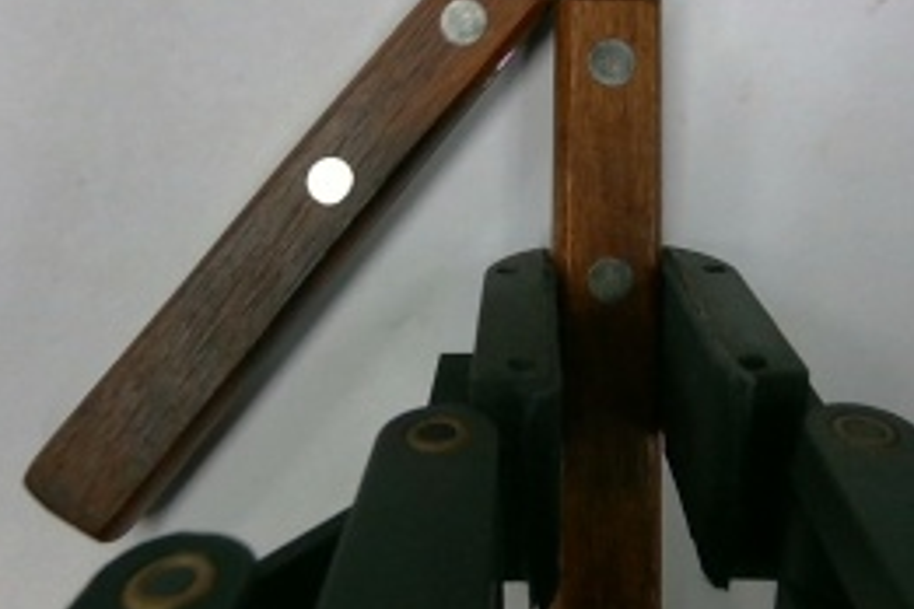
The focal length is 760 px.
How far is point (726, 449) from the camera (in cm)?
6.9
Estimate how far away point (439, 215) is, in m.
0.11
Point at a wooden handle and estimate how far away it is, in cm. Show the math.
Position in the image: (138, 425)
Edges: (248, 208), (321, 268)
Size in the image = sqrt((321 - 248)^2 + (268 - 208)^2) = 94 px
Actual size: about 1.3 cm
Distance from the camera = focal length * actual size / size in the image = 760 * 1.3 / 94 = 10.5 cm
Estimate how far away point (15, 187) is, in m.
0.11
